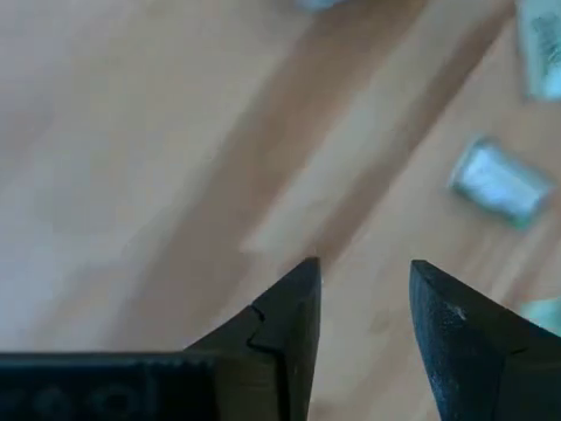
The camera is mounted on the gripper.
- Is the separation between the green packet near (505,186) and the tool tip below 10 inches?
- yes
